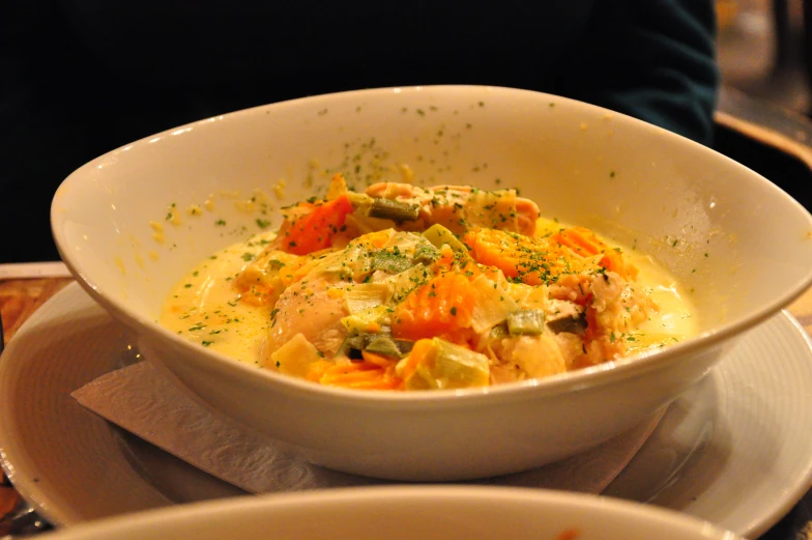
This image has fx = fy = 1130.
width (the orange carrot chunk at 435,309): 20 millimeters.
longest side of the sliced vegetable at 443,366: 27 millimeters.
